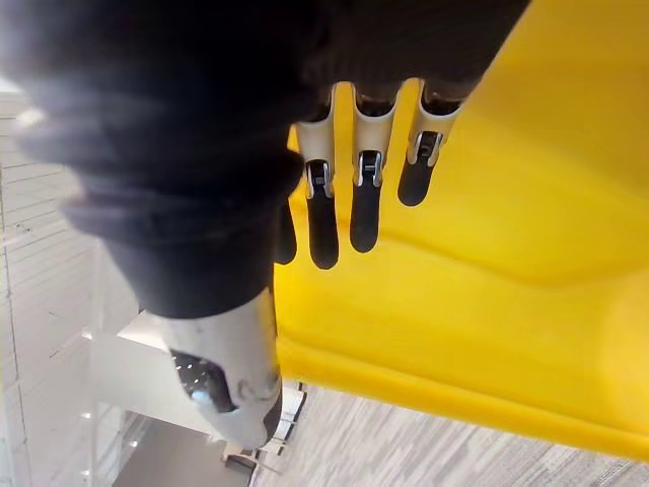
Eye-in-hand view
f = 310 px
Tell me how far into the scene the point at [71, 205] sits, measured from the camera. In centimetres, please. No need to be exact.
5 centimetres.

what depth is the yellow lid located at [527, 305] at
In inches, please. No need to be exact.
8 inches.

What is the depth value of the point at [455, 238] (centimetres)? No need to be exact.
19 centimetres.

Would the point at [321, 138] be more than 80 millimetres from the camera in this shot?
Yes.

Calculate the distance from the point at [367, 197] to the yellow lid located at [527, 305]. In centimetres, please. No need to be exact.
15 centimetres.

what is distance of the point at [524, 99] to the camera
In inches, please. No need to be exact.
6 inches.

